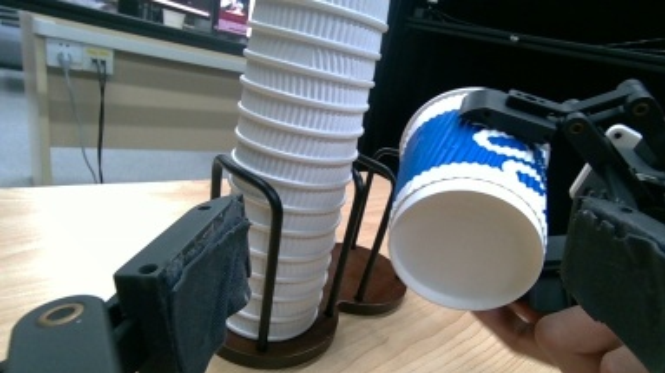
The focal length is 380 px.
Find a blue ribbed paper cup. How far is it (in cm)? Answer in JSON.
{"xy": [469, 219], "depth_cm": 13.1}
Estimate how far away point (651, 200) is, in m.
0.157
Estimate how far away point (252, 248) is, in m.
0.235
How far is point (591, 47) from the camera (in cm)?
100.1
